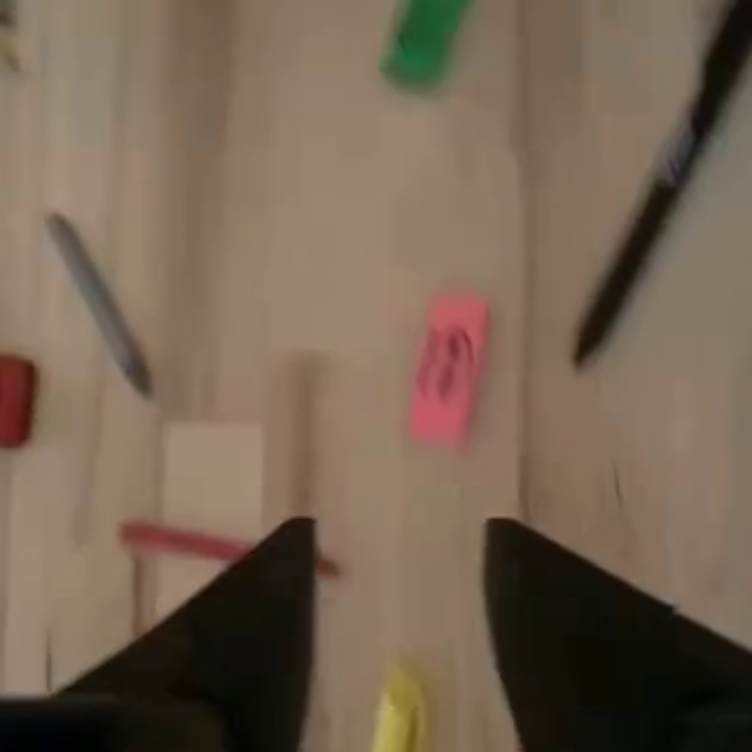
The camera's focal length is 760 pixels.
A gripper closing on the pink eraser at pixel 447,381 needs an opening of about 21 millimeters.
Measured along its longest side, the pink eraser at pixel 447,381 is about 52 millimeters.
